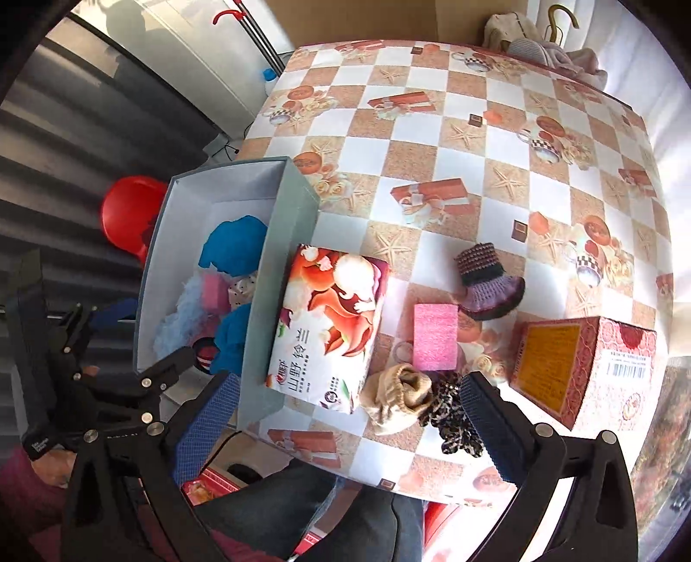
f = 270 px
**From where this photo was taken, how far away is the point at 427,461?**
roughly 25.6 cm

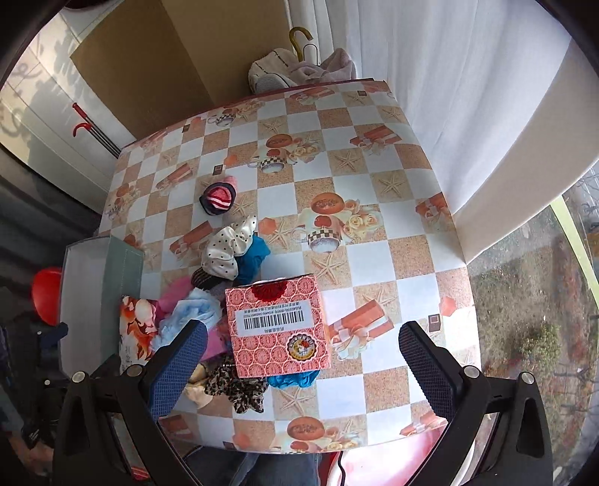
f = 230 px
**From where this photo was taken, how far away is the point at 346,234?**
roughly 34.5 cm

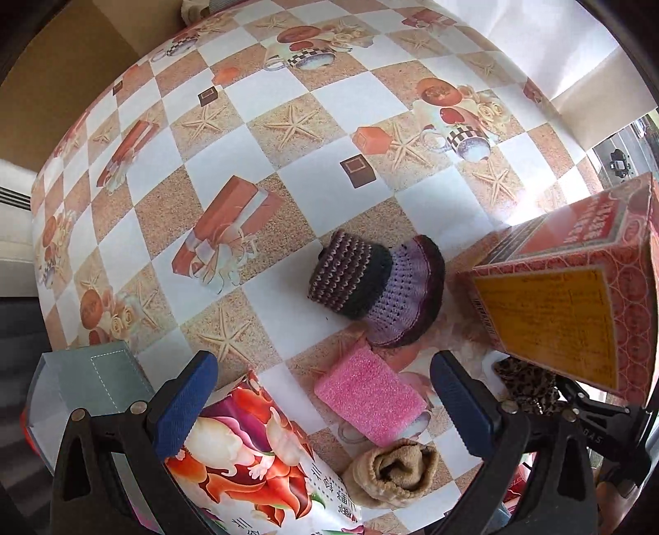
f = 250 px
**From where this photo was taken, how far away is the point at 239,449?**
roughly 11.1 cm

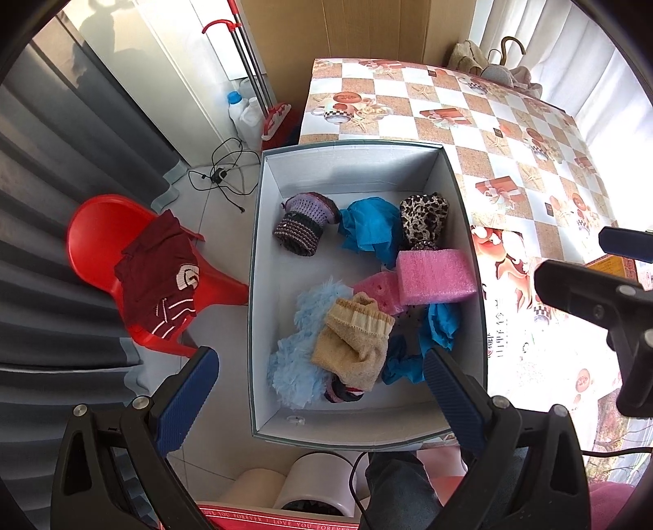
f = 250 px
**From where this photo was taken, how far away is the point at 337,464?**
roughly 64.0 cm

